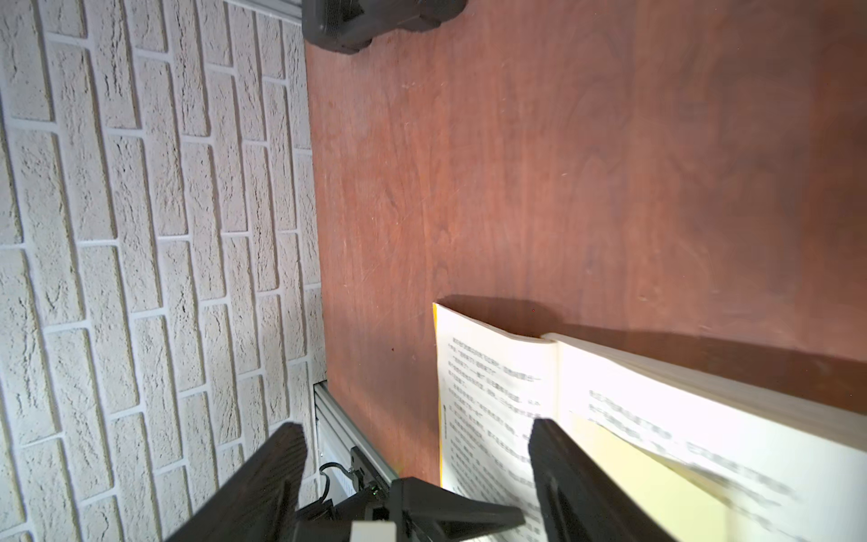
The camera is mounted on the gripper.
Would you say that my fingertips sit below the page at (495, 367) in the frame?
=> yes
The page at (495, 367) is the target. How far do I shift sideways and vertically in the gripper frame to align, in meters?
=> right by 0.060, down by 0.093
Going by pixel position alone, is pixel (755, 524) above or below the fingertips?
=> below
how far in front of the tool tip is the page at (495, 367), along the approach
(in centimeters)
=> 12.6
